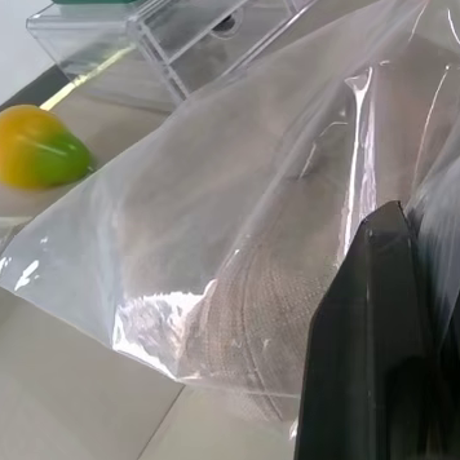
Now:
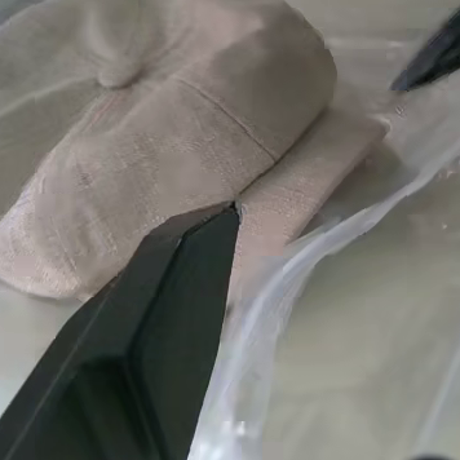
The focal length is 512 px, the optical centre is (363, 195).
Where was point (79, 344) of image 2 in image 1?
on the gripper
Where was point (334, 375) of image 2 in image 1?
out of view
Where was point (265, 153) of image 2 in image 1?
moved
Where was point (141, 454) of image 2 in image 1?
on the gripper
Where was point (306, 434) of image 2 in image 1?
out of view
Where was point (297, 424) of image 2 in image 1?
out of view
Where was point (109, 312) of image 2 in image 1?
on the gripper
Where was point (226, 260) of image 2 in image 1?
on the gripper
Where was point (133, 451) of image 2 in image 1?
on the gripper
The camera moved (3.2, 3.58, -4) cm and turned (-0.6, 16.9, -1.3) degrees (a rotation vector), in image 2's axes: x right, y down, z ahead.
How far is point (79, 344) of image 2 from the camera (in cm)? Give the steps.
Same point in image 1: it moves with the camera, so can't triangulate
Depth by eye: about 6.1 cm
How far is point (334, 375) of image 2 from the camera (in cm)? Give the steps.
Same point in image 1: out of view, so can't triangulate
Depth by eye: about 18.2 cm
